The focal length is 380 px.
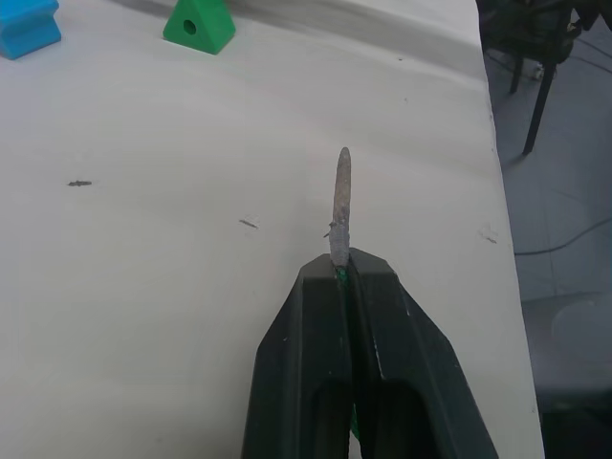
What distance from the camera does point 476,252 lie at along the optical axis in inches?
5.80

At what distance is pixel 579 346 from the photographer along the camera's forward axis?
281 mm

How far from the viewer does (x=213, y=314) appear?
4.48 inches

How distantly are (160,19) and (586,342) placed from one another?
0.368 m

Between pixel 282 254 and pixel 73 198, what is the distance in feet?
0.254

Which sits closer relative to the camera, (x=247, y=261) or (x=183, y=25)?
(x=247, y=261)

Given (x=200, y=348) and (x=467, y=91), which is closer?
(x=200, y=348)

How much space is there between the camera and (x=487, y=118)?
21.4 cm

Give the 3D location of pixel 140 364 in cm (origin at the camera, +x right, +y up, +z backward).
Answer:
(-4.5, -3.7, -10.1)

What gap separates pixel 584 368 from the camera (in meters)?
0.275

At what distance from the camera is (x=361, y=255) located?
3.46 inches

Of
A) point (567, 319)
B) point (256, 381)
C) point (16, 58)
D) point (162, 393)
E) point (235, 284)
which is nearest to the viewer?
point (256, 381)

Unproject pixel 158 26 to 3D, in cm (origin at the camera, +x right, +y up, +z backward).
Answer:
(-8.4, 11.5, -21.2)

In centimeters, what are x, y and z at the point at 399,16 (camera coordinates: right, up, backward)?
(7.1, 16.2, -28.7)

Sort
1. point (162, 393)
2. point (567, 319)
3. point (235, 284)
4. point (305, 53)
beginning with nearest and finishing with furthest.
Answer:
point (162, 393) < point (235, 284) < point (305, 53) < point (567, 319)

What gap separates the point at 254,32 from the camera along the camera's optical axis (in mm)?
229

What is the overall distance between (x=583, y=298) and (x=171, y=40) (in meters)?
0.351

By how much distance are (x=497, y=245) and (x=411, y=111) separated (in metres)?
0.093

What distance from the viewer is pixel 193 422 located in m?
0.094

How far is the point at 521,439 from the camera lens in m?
0.106

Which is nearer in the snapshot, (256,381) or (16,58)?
(256,381)
